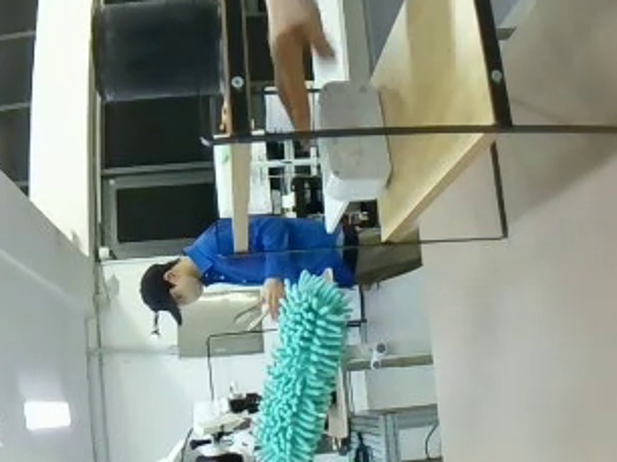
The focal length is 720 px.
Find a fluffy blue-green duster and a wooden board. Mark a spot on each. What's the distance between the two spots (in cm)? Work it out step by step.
Fluffy blue-green duster: pixel (311, 319), depth: about 89.9 cm
Wooden board: pixel (432, 71), depth: about 60.2 cm
Difference across the image: about 24.6 cm
Depth difference = 89.9 - 60.2 = 29.7 cm
Total distance = sqrt(difference across the image^2 + depth difference^2) = sqrt(24.6^2 + 29.7^2) = 38.6 cm
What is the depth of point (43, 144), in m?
5.37
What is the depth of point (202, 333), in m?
5.66
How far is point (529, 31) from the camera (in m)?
0.75
